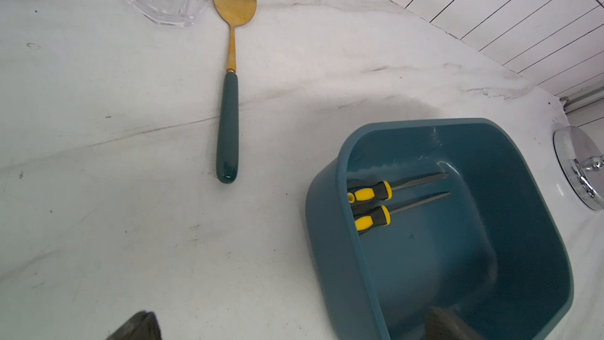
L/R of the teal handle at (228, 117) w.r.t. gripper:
left
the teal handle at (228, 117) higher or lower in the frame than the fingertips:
higher
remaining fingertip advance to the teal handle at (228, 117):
13.9 cm
